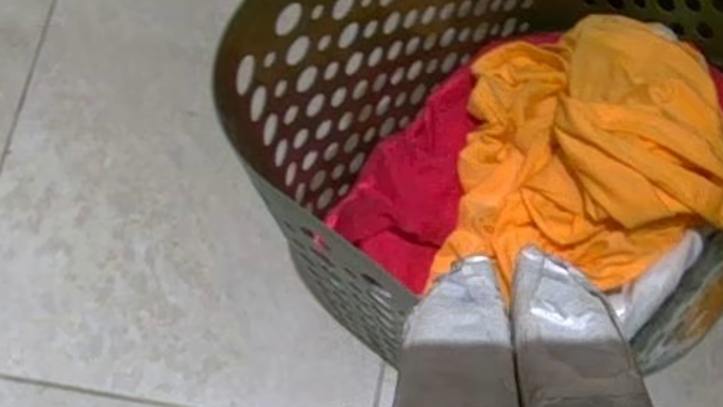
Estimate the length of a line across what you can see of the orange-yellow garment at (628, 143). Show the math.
True size ≈ 18.9 cm
Endpoints: (463, 196), (721, 114)
Size in the image = √((721 − 463)² + (196 − 114)²) = 271 px
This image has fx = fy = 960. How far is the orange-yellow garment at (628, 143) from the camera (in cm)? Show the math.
Depth = focal length × true size / size in the image = 960 × 18.9 / 271 = 67.0 cm
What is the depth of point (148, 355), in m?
0.737
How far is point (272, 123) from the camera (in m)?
0.537
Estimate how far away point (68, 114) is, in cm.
79.3
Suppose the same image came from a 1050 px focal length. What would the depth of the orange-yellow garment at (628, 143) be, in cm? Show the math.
Depth = focal length × true size / size in the image = 1050 × 18.9 / 271 = 73.2 cm
